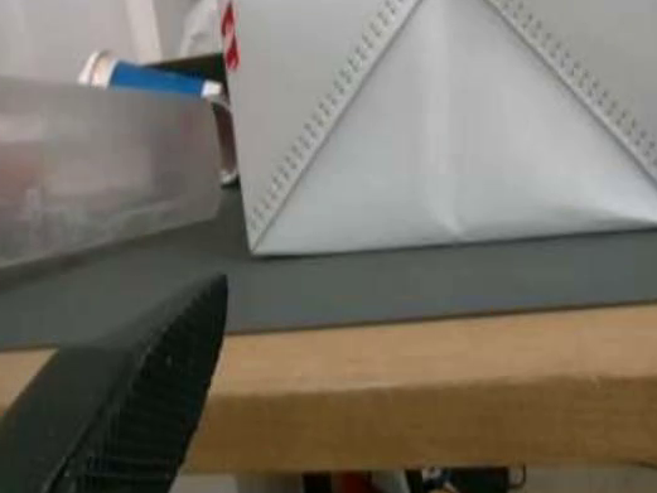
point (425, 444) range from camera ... 16.6 cm.
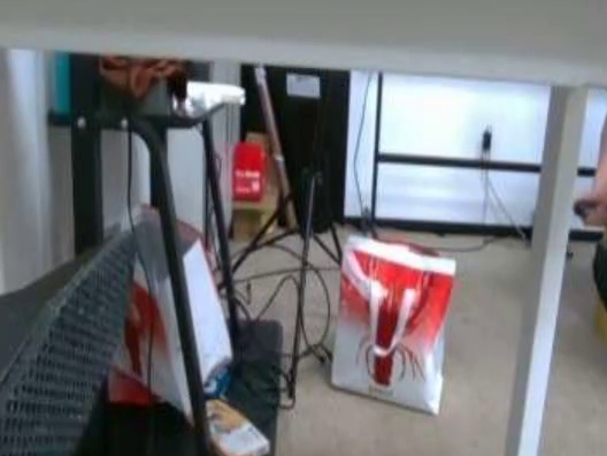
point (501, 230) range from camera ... 299.8 cm.
